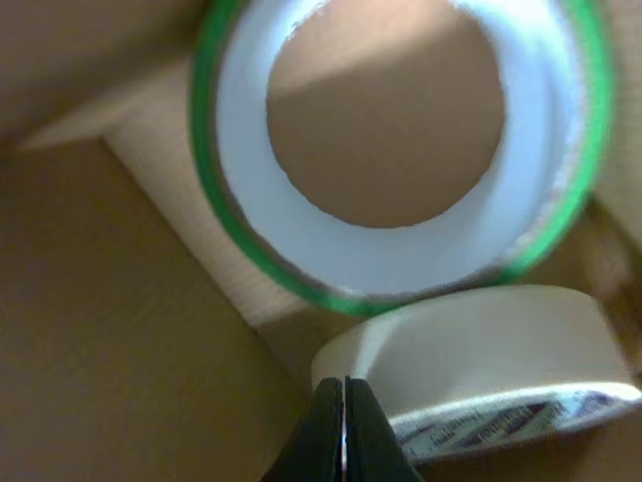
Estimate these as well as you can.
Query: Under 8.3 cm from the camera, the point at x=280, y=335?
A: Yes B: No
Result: B
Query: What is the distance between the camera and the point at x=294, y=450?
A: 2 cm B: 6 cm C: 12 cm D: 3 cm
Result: B
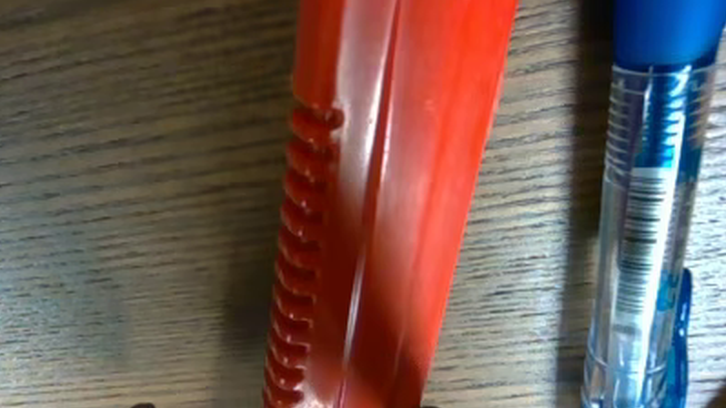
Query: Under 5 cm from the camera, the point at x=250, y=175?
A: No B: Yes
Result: A
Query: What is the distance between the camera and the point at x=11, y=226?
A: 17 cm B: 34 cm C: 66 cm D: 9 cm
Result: D
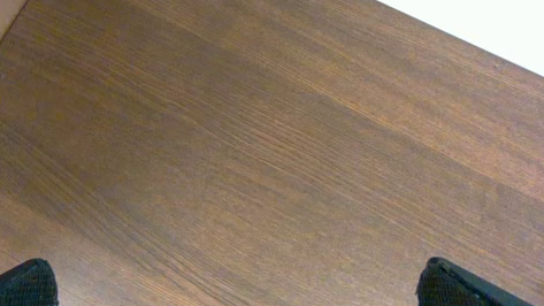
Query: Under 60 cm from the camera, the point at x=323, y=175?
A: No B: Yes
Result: B
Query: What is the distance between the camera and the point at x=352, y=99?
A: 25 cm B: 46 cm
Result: B
